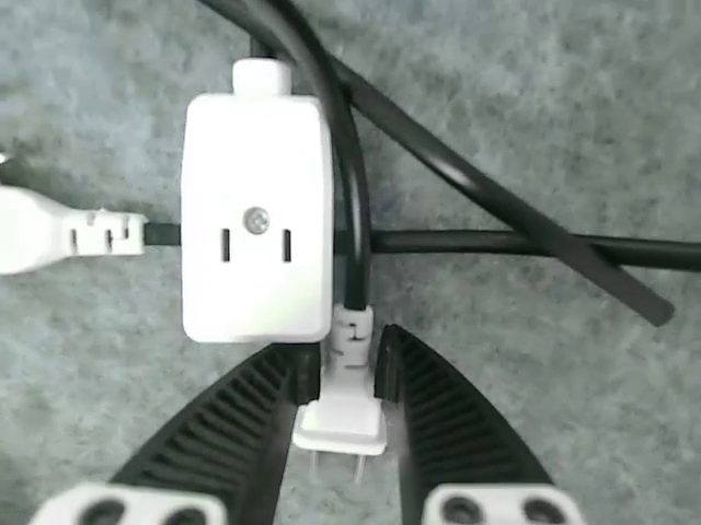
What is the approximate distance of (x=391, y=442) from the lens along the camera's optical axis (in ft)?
0.451

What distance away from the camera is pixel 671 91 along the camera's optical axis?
11.6 centimetres

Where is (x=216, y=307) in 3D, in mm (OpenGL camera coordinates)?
(-29, -9, -97)

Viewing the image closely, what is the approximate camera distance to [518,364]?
133 millimetres

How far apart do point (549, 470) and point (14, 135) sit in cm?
16.3

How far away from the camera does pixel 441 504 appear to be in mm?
74

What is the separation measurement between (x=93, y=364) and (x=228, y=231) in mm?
65

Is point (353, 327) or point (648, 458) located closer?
point (353, 327)

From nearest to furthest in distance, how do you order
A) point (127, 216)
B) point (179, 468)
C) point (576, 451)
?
point (179, 468)
point (127, 216)
point (576, 451)

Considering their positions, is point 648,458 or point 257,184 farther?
point 648,458

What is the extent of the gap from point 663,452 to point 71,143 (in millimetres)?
176

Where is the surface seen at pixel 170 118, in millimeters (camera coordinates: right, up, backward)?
(-44, 33, -114)

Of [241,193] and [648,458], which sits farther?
[648,458]

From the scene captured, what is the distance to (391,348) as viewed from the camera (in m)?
0.116

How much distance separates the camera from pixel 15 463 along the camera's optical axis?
13.6 centimetres

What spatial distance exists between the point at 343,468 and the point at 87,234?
90 mm

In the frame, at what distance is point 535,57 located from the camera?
11.3 centimetres

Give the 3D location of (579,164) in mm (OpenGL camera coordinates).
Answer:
(52, 24, -119)

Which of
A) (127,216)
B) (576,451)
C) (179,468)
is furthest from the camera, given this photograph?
(576,451)

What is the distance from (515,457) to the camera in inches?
3.34

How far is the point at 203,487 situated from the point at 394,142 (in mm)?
82

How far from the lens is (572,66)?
0.113m

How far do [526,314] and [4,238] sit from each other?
12.4 centimetres
